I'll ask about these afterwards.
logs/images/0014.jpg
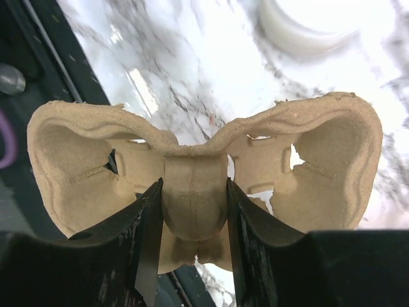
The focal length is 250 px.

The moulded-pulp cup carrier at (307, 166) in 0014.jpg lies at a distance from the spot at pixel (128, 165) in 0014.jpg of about 12.5 cm.
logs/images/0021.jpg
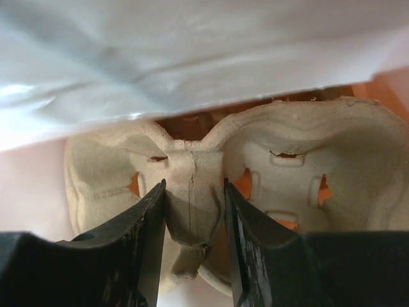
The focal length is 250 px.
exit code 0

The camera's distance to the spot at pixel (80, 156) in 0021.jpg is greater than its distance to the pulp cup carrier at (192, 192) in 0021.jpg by 3.2 cm.
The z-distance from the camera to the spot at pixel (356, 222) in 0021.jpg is 14.1 cm.
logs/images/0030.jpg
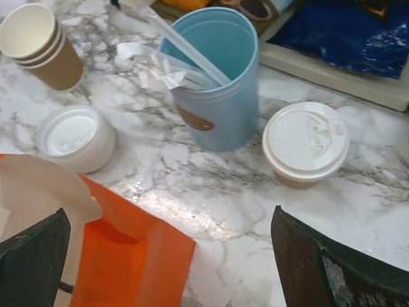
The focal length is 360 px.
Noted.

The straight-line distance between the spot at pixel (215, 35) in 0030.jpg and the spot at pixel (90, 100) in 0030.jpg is 24.6 cm.
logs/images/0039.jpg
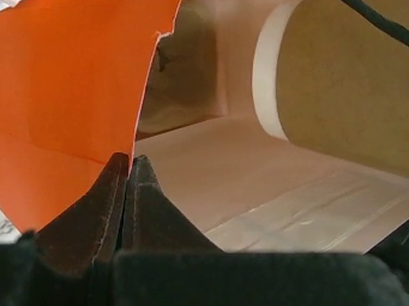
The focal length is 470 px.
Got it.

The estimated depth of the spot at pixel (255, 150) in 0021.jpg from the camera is 15.0 cm.
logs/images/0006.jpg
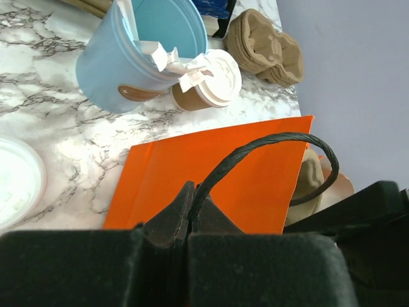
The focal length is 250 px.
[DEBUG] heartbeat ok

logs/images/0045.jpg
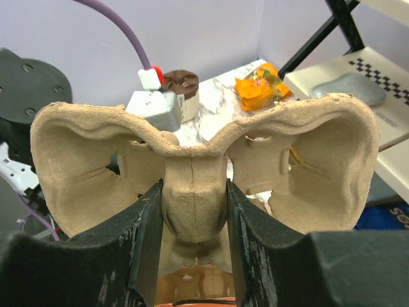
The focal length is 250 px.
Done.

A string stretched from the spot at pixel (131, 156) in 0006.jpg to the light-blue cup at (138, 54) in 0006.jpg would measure 14.9 cm.
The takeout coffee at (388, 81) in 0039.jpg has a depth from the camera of 16.4 cm.
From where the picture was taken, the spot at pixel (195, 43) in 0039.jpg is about 39.5 cm away.
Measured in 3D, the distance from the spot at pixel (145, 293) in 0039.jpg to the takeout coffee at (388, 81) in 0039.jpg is 15.1 cm.
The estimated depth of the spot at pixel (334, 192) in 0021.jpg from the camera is 15.0 cm.
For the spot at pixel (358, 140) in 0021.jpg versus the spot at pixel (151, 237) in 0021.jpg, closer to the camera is the spot at pixel (151, 237) in 0021.jpg.
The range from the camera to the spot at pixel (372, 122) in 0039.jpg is 17.2 cm.
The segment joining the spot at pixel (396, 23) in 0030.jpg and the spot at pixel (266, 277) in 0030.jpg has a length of 32.1 cm.
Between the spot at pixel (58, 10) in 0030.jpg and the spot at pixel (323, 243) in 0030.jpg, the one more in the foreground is the spot at pixel (323, 243) in 0030.jpg.
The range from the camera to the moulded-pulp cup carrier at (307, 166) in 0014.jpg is 17.8 cm.
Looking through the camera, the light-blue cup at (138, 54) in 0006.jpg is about 23.3 cm away.
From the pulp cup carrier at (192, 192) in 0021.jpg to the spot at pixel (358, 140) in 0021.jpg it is 8.9 cm.
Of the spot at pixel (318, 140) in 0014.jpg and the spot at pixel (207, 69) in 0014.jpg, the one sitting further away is the spot at pixel (207, 69) in 0014.jpg.
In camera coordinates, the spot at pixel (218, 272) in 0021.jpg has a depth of 14.0 cm.
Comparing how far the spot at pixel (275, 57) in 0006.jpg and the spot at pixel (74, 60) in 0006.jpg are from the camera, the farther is the spot at pixel (275, 57) in 0006.jpg.
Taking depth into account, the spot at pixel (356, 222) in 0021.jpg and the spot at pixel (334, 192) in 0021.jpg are 2.0 cm apart.
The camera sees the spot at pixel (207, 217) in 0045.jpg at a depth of 13.4 cm.
